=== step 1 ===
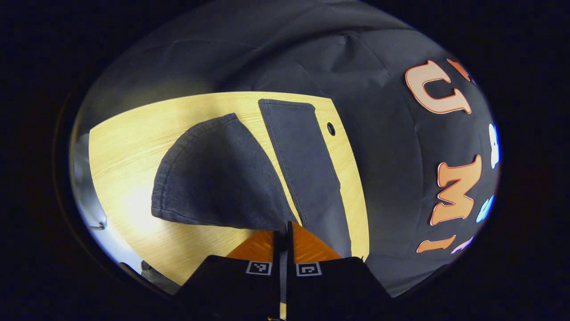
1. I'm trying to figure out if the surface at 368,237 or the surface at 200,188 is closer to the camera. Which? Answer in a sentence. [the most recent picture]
Of the surface at 368,237 and the surface at 200,188, the one in front from the camera's view is the surface at 200,188.
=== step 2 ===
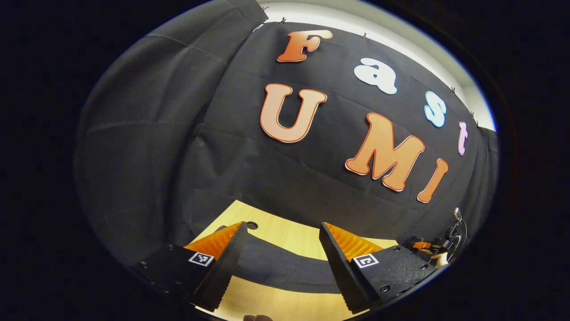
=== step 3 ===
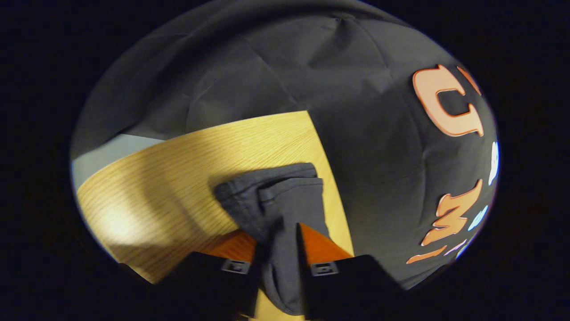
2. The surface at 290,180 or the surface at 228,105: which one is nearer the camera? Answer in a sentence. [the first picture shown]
Between the surface at 228,105 and the surface at 290,180, the nearer to the camera turns out to be the surface at 228,105.
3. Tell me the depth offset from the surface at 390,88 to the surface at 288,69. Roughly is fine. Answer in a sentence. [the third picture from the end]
Seen from the camera, the surface at 288,69 lies further off than the surface at 390,88 by about 21 centimeters.
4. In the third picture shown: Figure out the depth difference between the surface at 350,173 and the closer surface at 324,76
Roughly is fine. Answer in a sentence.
From the camera, the surface at 350,173 is more distant than the surface at 324,76 by 9 centimeters.
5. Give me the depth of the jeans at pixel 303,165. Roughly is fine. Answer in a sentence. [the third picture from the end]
In camera coordinates, the jeans at pixel 303,165 have a depth of 35 centimeters.
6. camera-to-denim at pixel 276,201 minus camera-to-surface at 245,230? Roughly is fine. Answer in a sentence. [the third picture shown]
Seen from the camera, the denim at pixel 276,201 lies further off than the surface at 245,230 by about 4 centimeters.
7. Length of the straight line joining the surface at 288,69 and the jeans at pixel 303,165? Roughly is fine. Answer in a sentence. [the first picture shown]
Between the surface at 288,69 and the jeans at pixel 303,165, the distance is 68 centimeters.
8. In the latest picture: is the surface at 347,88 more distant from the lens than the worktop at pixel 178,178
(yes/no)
Yes.
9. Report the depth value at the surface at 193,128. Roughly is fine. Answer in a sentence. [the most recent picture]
Measured from the camera, the surface at 193,128 is 50 centimeters away.
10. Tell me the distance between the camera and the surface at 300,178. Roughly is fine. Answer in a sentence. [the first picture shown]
The depth of the surface at 300,178 is 34 centimeters.
